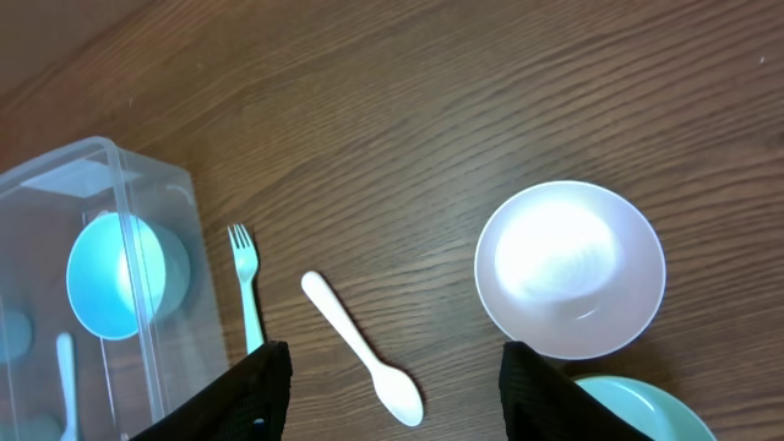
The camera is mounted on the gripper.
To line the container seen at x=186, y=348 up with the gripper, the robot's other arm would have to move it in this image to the right.
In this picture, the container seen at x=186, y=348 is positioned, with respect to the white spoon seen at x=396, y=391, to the left.
